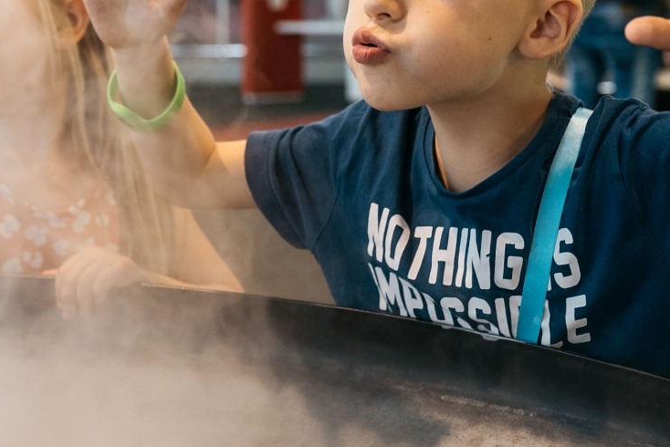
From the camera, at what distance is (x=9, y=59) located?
101 cm

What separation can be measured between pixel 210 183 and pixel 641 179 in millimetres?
384

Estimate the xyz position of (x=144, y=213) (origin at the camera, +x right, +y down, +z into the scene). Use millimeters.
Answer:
(-196, -11, 1101)

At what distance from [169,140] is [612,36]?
3.02m

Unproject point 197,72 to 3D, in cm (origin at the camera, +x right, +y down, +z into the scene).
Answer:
(-111, -122, 861)

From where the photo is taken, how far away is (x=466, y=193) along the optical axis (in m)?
0.82

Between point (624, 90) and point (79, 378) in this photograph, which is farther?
point (624, 90)

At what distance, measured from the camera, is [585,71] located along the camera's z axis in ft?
13.2

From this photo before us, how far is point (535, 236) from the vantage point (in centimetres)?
79

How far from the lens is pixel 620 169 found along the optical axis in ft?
2.57

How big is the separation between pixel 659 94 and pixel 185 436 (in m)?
4.07

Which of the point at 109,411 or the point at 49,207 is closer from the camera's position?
the point at 109,411

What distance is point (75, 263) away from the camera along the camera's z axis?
0.83 metres

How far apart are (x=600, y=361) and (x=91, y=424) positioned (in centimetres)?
32

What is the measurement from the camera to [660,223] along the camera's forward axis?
2.56 feet

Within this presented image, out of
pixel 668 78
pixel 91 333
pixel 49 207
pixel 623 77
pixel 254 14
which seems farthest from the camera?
pixel 254 14

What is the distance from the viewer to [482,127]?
0.84 m

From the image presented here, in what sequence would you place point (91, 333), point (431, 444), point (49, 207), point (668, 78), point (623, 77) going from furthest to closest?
point (668, 78) → point (623, 77) → point (49, 207) → point (91, 333) → point (431, 444)

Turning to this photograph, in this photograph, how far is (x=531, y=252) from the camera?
80 cm

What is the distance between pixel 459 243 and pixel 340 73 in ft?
26.4

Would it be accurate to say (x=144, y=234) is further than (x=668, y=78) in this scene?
No

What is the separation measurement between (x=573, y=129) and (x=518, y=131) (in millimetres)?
54

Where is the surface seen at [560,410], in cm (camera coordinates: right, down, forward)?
(13, 11, 67)
